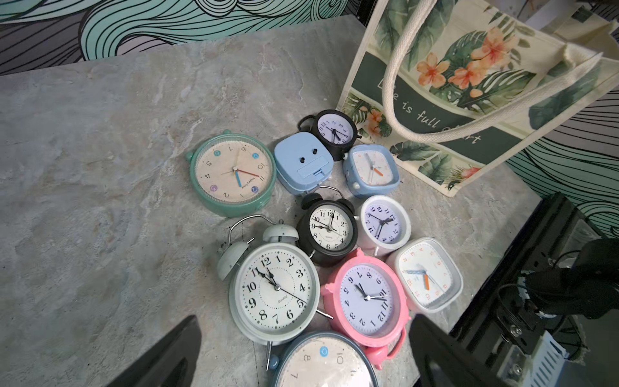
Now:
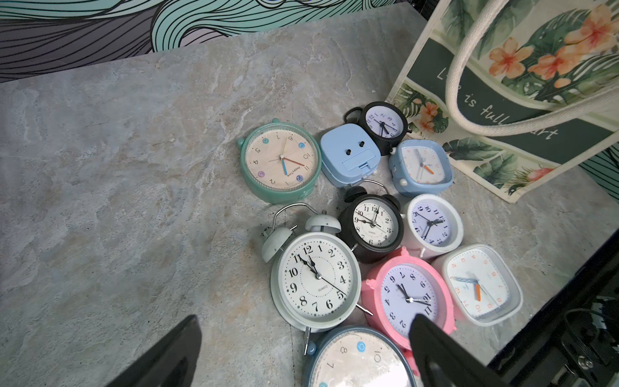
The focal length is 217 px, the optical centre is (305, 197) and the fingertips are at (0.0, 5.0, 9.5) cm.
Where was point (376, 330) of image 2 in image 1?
[338, 333]
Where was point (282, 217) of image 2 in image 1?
[239, 230]
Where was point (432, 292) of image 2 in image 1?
[387, 287]
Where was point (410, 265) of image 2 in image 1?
[366, 264]
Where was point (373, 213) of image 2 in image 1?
[329, 218]
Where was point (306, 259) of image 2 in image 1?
[264, 271]
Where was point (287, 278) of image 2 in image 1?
[245, 294]
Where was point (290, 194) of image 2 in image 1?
[245, 206]
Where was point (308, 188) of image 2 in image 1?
[265, 199]
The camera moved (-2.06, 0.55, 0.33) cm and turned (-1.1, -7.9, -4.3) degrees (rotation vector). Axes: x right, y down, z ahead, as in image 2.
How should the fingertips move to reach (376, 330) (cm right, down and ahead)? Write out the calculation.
In image 1: (338, 333)
Lens distortion: small
With the camera's turn undone = (338, 333) rotated by (1.1, 7.9, 4.3) degrees = (358, 334)
Shift in x = 358 − 376 = -18 px
Pixels from centre = 358 − 305 = 53 px
Depth = (focal length × move right − pixels from centre × move ahead) ÷ shift = (217 × (-2.06) − 53 × 0.33) ÷ (-18) = (-447.02 − 17.49) ÷ (-18) = -464.51 ÷ (-18) = 25.8 cm
Right of the camera ≈ 8.5 cm
Down from the camera ≈ 14.8 cm
Offset = (right, down, depth) − fingertips = (8.5, 14.8, 25.8) − (0.0, 5.0, 9.5) = (8.5, 9.8, 16.3) cm
If I closed now, would that point be between the fingertips? no
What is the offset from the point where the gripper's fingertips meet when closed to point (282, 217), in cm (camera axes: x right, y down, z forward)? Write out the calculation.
In image 1: (239, 230)
Lens distortion: small
With the camera's turn undone = (239, 230) rotated by (1.1, 7.9, 4.3) degrees = (269, 221)
Shift in x = 269 − 282 = -13 px
Pixels from centre = 269 − 305 = -36 px
Depth = (focal length × move right − pixels from centre × move ahead) ÷ shift = (217 × (-2.06) − (-36) × 0.33) ÷ (-13) = (-447.02 − (-11.88)) ÷ (-13) = -435.14 ÷ (-13) = 33.5 cm
Right of the camera ≈ -3.6 cm
Down from the camera ≈ 2.9 cm
Offset = (right, down, depth) − fingertips = (-3.6, 2.9, 33.5) − (0.0, 5.0, 9.5) = (-3.6, -2.1, 24.0) cm
If I closed now, would that point be between the fingertips? no
